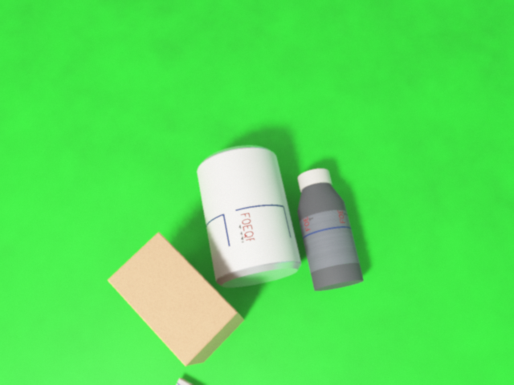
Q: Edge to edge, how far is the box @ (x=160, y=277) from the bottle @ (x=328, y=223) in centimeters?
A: 6.6
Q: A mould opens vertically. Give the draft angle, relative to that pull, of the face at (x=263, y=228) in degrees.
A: 74
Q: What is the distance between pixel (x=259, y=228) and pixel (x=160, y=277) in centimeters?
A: 8.7
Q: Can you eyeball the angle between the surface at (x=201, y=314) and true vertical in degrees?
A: 90
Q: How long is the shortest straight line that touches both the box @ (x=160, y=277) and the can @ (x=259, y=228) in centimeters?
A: 0.5
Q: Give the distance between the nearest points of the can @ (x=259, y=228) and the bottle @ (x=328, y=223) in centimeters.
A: 1.0
